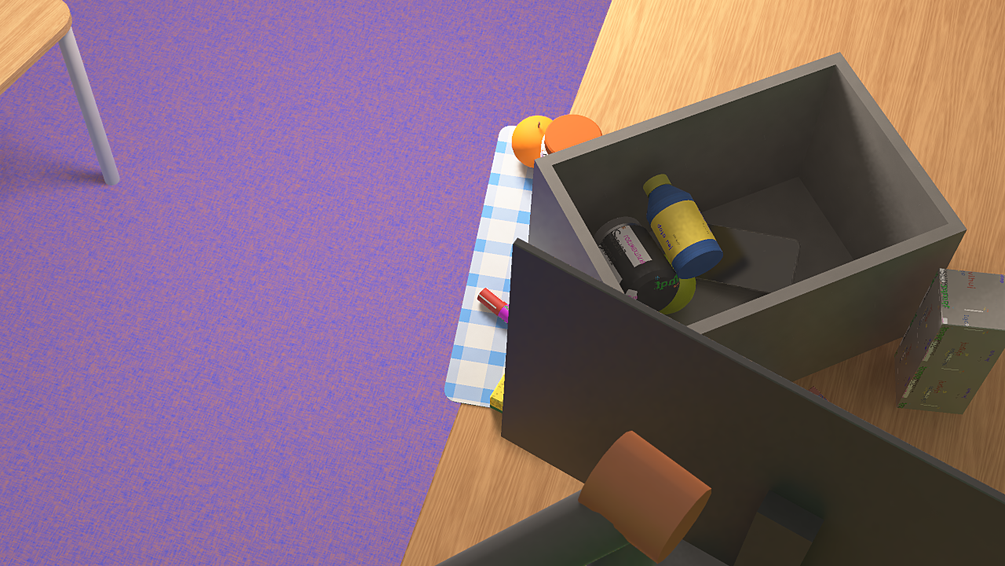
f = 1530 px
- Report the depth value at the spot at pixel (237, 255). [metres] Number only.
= 2.79
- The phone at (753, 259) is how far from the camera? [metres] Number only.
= 1.79
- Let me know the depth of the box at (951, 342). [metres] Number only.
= 1.61
